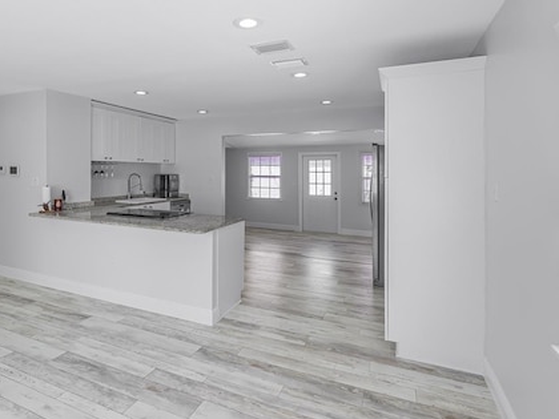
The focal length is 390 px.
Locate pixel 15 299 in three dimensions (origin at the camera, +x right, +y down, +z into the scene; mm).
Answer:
(-2816, 964, 3779)

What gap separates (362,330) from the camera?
3.54 m

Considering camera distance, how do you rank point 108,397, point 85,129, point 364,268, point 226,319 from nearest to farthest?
point 108,397 < point 226,319 < point 85,129 < point 364,268

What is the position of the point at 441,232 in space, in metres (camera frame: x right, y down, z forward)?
(1.11, 0.16, 2.90)

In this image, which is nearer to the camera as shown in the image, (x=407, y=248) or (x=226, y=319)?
(x=407, y=248)

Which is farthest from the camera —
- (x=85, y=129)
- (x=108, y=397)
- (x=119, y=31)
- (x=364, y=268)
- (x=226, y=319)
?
(x=364, y=268)

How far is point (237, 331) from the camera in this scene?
11.0 ft

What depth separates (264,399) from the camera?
7.71ft

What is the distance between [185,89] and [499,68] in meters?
3.22

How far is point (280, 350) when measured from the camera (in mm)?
3028

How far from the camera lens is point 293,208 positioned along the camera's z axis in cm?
981

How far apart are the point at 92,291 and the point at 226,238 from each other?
168 centimetres

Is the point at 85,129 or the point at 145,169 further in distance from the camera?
the point at 145,169

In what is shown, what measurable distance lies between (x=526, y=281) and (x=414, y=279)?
1038 mm

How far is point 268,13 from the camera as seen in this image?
247 cm

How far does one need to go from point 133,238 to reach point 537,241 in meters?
3.26

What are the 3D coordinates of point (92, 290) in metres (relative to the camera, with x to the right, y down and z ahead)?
(-2.07, 0.89, 4.02)

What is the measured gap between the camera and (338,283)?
5026 millimetres

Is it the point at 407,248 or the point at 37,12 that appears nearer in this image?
the point at 37,12

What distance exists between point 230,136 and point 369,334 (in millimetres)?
4298

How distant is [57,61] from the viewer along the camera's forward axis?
10.6ft

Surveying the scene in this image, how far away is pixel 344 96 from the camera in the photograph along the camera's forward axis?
5.14 m

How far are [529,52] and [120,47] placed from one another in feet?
8.80
